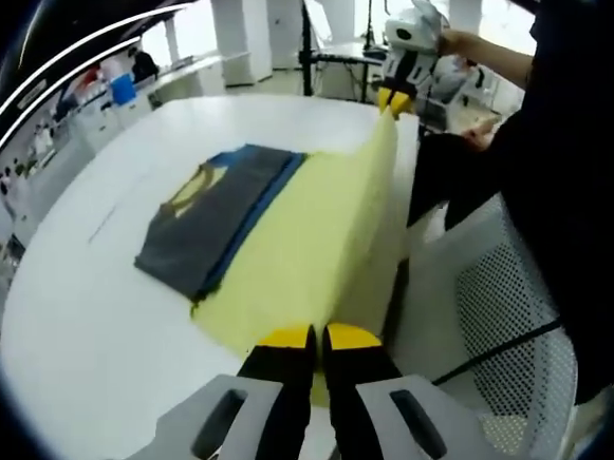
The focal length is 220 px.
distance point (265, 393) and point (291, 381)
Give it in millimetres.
around 13 millimeters
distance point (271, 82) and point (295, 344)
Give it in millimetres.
around 4274 millimeters
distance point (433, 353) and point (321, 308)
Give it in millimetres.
around 129 millimeters
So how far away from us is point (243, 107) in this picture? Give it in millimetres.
around 634 millimeters
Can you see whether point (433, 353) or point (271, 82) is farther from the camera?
point (271, 82)
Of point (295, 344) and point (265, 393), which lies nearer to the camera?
point (265, 393)
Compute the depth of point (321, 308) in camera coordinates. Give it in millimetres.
around 122 millimeters
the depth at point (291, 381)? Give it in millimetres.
around 66 millimeters
